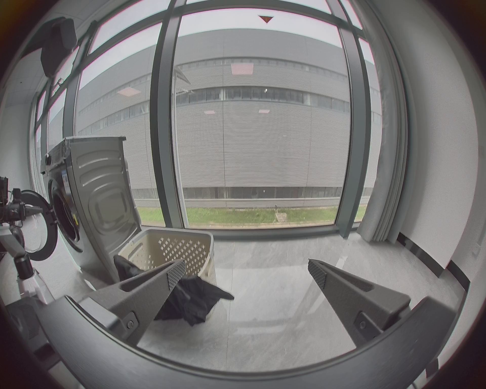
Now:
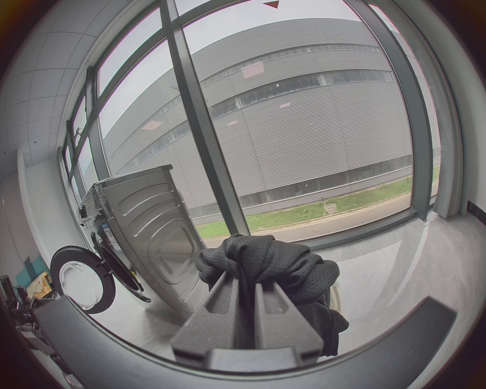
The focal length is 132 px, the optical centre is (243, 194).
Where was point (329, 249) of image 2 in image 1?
[246, 241]
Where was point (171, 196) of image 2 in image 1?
[119, 163]
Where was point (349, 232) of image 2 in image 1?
[267, 231]
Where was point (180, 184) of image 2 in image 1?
[132, 156]
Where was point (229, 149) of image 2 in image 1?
[178, 136]
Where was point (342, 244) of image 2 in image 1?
[259, 240]
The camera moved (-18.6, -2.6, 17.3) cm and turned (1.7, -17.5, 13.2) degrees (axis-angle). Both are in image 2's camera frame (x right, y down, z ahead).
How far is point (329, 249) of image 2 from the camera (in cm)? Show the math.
In image 1: (246, 241)
Lens distortion: too large to triangulate
Estimated depth ≈ 79.1 cm
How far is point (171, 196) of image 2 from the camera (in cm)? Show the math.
In image 1: (119, 163)
Lens distortion: too large to triangulate
Estimated depth ≈ 60.8 cm
